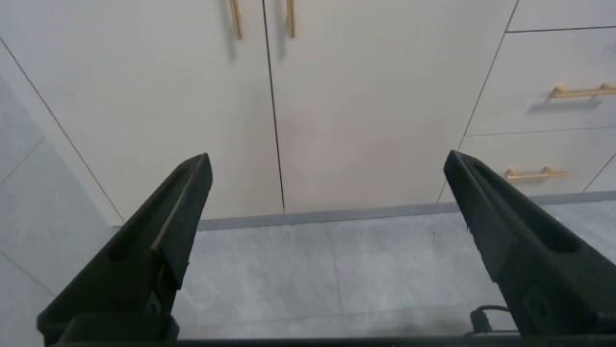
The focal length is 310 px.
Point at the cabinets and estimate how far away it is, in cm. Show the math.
Position in the image: (366, 96)
Endpoints: (275, 106), (473, 106)
Apparent span = 473 − 275 = 198 px
Actual span ≈ 40.9 cm
Distance = focal length × actual span / apparent span = 310 × 40.9 / 198 = 64.0 cm
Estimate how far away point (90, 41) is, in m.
0.494
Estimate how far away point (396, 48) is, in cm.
55.1
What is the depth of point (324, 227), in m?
0.943
